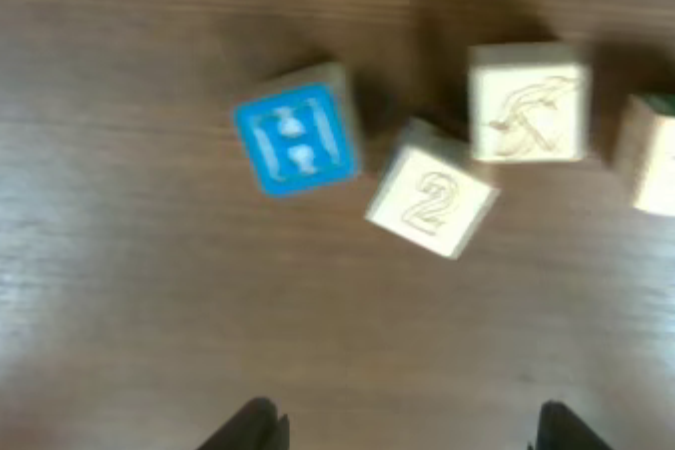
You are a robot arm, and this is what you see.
the cube @ 296,125 lateral position vs fingertips: left by 0.032 metres
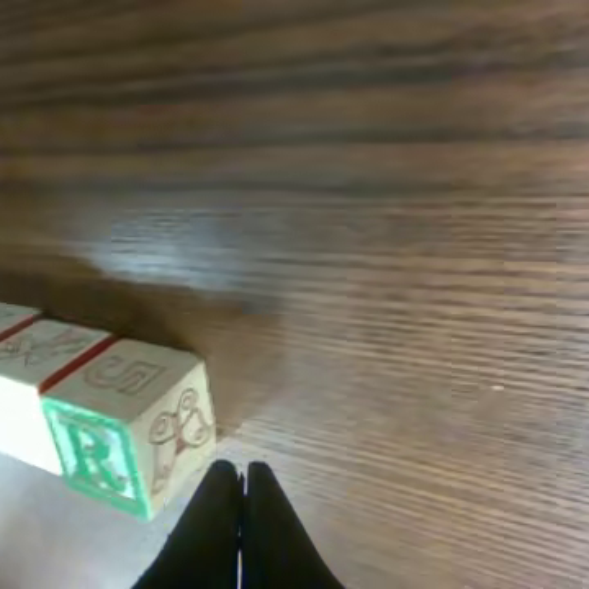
the faintly marked block @ 10,370 lateral position vs fingertips: left by 0.058 metres
